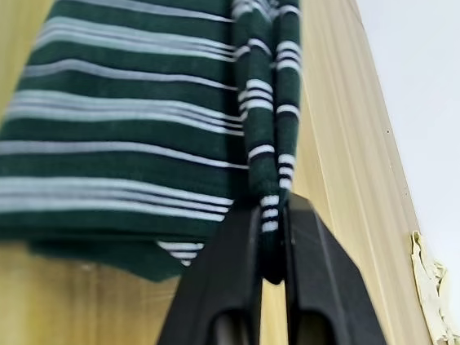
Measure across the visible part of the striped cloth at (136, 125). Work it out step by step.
Physical span ≈ 12.5 cm
Endpoints: (2, 125), (297, 125)
Apparent span = 297 − 2 = 295 px
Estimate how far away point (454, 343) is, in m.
0.52
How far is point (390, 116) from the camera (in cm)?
67.9
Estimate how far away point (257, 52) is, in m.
0.11
